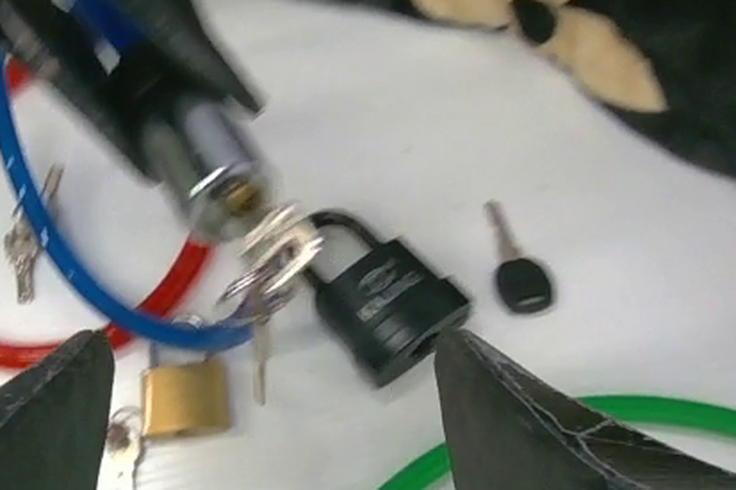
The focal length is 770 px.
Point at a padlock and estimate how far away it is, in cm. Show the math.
Pixel: (389, 307)
Edge pixels: (324, 325), (409, 249)
Span in pixels = sqrt((409 - 324)^2 + (325 - 249)^2) = 114 px
True span ≈ 5.2 cm
Distance from the camera = focal length * true span / span in pixels = 770 * 5.2 / 114 = 35.1 cm
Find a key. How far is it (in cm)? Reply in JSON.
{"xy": [524, 285], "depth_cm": 36.0}
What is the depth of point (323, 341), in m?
0.360
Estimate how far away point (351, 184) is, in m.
0.401
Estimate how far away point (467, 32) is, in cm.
44.6
